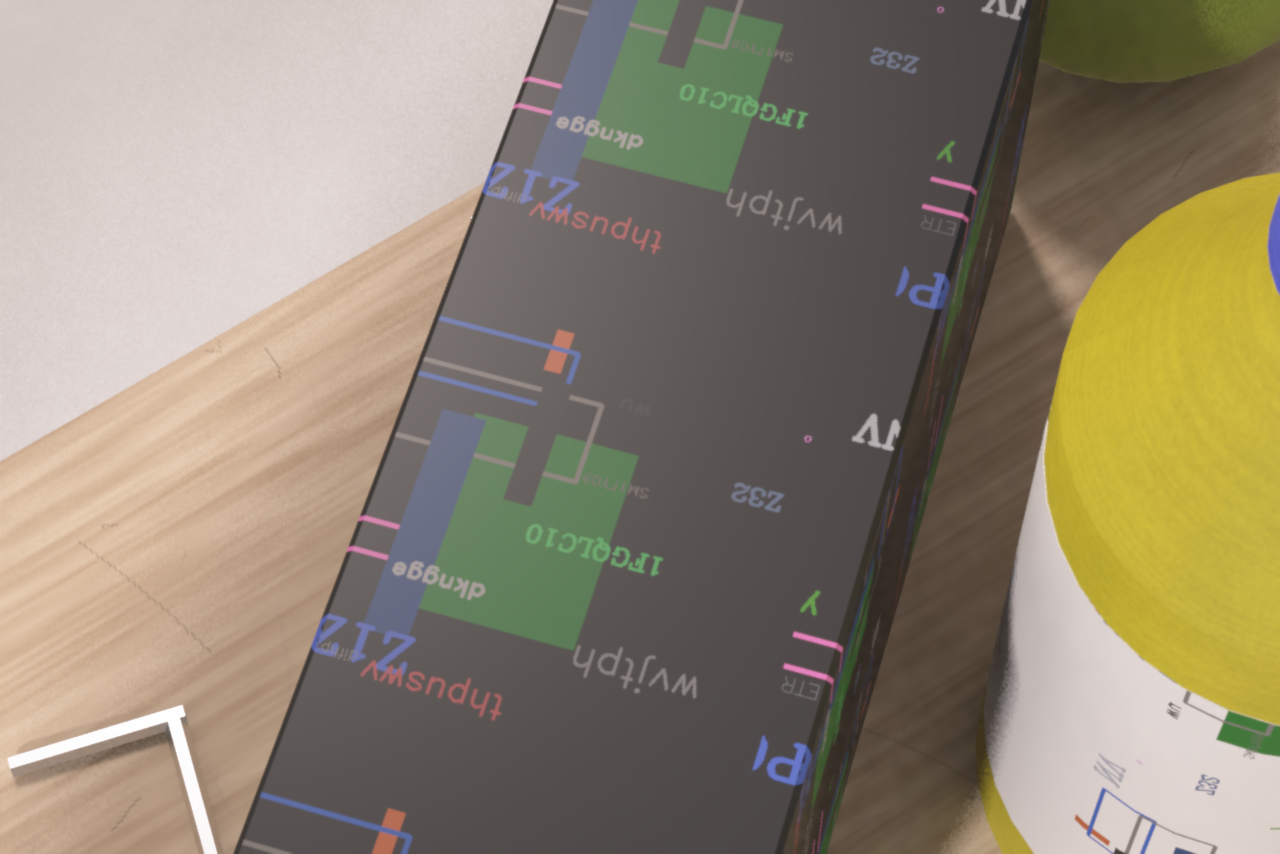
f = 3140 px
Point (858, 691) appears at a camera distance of seventeen inches.
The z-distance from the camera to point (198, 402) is nineteen inches.
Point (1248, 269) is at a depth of thirteen inches.
